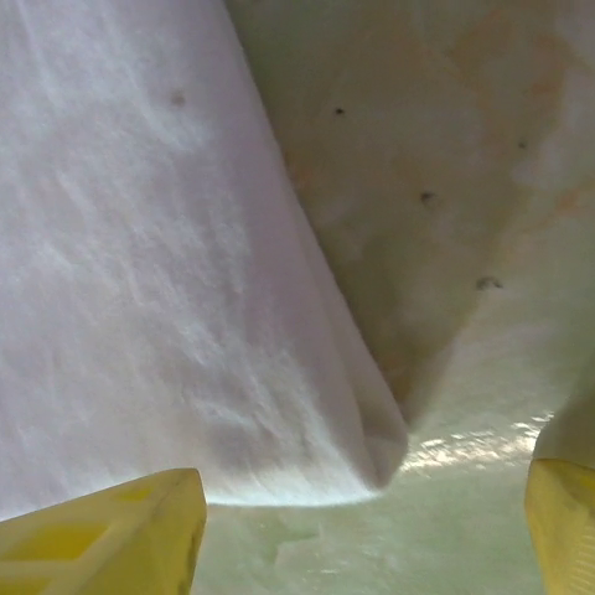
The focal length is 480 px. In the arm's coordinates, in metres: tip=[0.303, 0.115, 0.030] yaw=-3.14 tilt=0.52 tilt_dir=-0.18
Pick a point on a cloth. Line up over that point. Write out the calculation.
Cloth: at (155, 321)
Where the gripper would land: (391, 452)
Offset right in the picture ≈ -0.067 m
Offset up in the picture ≈ 0.019 m
Picture right, in the arm's axes = (cos(yaw), sin(yaw)) = (cos(-3.14), sin(-3.14)) = (-1.000, -0.002)
Picture up, in the arm's axes = (-sin(yaw), cos(yaw)) = (0.002, -1.000)
Move = offset right · picture right + offset up · picture up = -0.067 · (-1.000, -0.002) + 0.019 · (0.002, -1.000) = (0.067, -0.019) m
Goal = tip + move = (0.303, 0.115) + (0.067, -0.019) = (0.370, 0.096) m
Distance to move = √(0.067² + (-0.019)²) = 0.070 m
Lined up before the move (within 0.02 m)? 0.070 ≥ 0.02, so no
